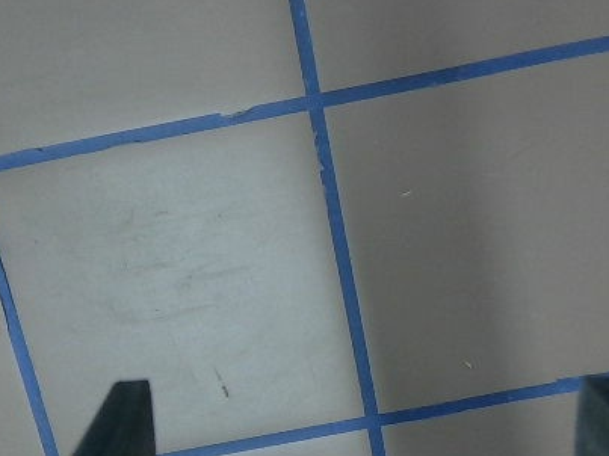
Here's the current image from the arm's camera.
pixel [522, 160] depth from viewpoint:
481 mm.
distance from camera to pixel [519, 302]:
505 mm.
pixel [163, 204] depth (from camera):
489 mm.
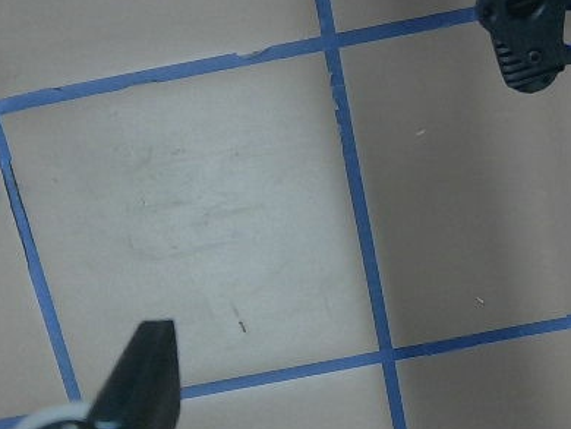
pixel [116, 213] depth from viewpoint:
501 mm.
distance from camera to pixel [243, 350]:
530 mm.
pixel [539, 328] depth (from camera):
513 mm.
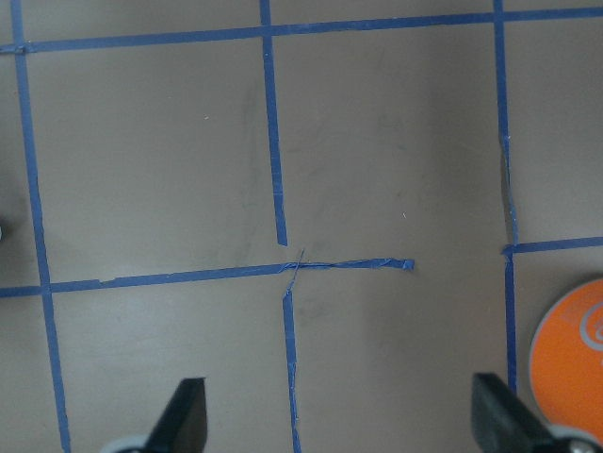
pixel [119, 180] depth from viewpoint:
441 mm.
distance from camera to pixel [292, 300]:
458 mm.
pixel [491, 336] depth (from camera):
471 mm.
